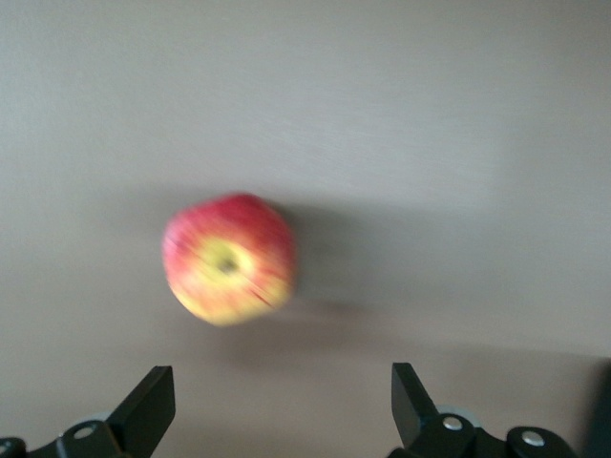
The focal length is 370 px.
- Give me the range from the camera to pixel column 274, row 17.
[A] 4.1 in
[B] 8.6 in
- B
- What's the depth to pixel column 205, row 80?
[A] 36.5 in
[B] 8.8 in
[C] 17.9 in
- B
- distance from camera to pixel column 468, row 150?
[A] 2.0 in
[B] 9.0 in
[C] 3.2 in
[D] 5.4 in
- B
- What's the camera depth reading for pixel column 296, row 19?
[A] 8.6 in
[B] 4.7 in
- A
